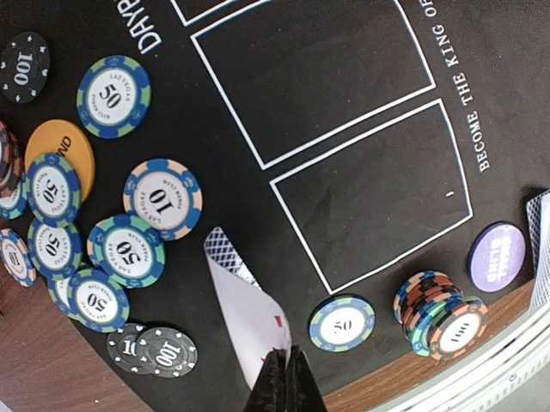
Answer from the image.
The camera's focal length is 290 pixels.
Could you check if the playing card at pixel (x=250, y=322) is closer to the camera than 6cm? No
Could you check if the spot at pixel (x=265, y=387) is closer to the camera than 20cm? Yes
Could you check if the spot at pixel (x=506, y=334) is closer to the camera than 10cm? No
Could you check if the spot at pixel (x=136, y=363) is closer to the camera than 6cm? No
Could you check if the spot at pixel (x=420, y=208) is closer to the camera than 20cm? Yes
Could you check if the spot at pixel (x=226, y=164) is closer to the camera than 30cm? Yes
